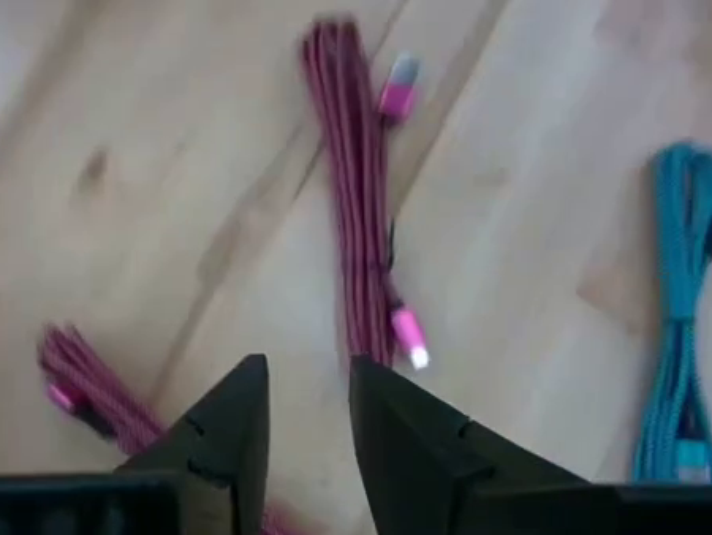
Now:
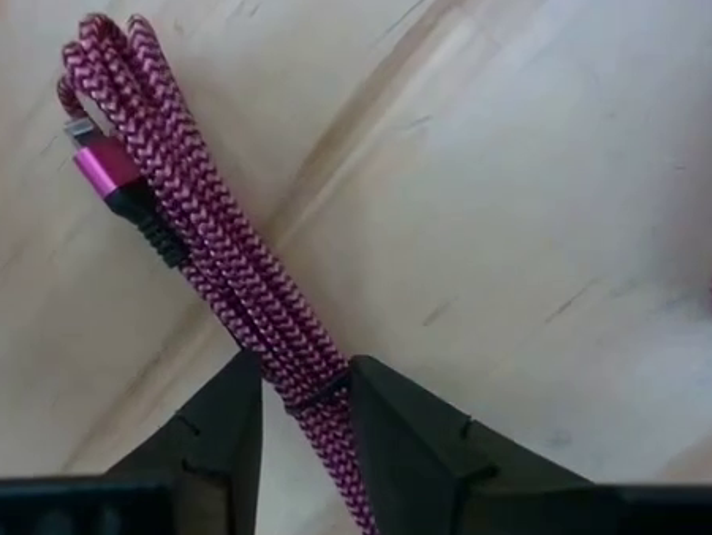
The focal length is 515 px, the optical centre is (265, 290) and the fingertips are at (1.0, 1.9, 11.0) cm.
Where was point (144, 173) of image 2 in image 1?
[86, 393]
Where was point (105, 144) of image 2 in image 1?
[65, 382]
